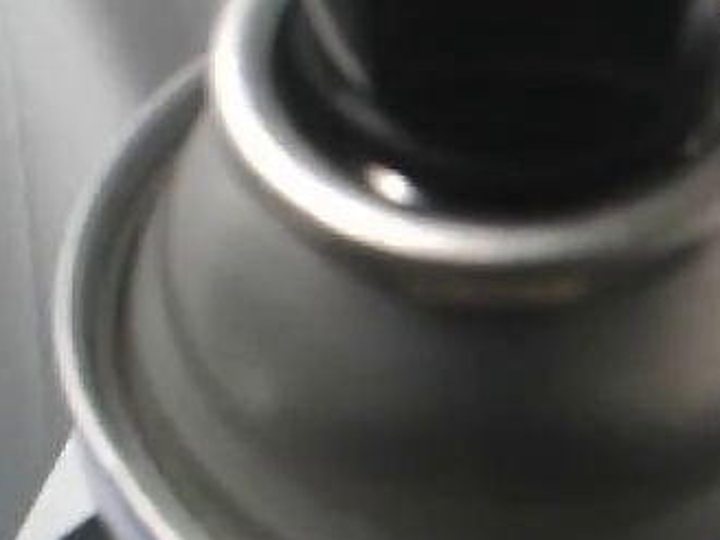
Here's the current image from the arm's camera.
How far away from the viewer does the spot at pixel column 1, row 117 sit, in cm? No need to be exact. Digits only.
77
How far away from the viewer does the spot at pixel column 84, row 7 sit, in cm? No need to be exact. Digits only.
72
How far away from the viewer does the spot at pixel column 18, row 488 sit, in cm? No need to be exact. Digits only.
100
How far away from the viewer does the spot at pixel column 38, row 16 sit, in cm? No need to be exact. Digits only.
72
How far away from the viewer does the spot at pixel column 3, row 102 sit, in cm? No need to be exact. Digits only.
76
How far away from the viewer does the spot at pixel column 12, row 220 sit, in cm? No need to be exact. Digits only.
83
